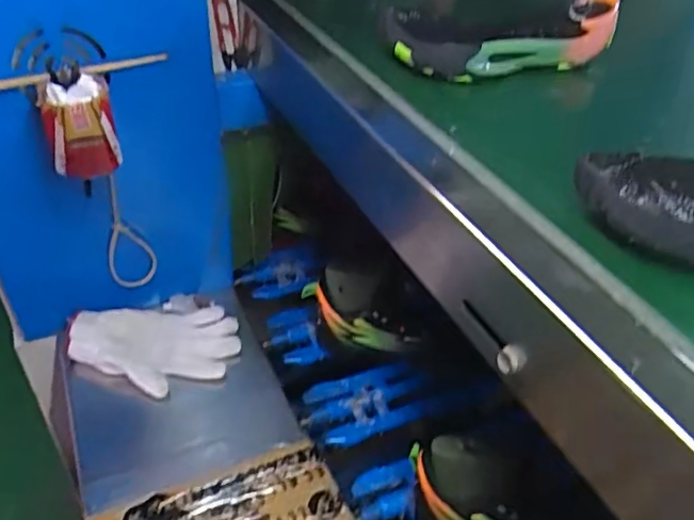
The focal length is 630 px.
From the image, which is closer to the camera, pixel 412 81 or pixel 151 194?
pixel 412 81

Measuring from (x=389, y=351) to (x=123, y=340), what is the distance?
33.3cm

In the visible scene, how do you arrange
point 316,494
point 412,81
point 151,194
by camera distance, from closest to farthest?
1. point 412,81
2. point 316,494
3. point 151,194

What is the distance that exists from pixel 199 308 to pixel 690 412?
0.66 meters

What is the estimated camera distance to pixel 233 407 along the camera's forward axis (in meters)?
0.80

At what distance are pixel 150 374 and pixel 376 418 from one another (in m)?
0.28

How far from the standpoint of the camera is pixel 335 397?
0.78 meters

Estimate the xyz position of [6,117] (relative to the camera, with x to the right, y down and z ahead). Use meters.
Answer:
(-0.350, -0.146, 0.647)

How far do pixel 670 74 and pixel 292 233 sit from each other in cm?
69.0

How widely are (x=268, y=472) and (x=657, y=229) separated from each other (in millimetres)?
475

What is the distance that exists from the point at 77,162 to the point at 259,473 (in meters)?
0.37

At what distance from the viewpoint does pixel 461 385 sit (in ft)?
2.62

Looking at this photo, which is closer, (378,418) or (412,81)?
(412,81)

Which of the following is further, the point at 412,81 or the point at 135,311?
the point at 135,311

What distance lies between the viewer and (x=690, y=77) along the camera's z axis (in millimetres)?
1074

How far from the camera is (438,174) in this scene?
1.449 ft

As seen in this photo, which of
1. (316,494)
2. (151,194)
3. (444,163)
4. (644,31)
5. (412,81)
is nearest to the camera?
(444,163)

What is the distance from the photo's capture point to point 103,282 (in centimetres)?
80.2

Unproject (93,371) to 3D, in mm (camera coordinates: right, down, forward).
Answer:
(-311, 137, 772)

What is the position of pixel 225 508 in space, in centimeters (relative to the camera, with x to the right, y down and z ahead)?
(-12.3, 25.2, 63.5)

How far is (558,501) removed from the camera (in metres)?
0.58

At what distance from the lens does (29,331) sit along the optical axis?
80.9 cm

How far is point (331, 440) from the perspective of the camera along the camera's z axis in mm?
748
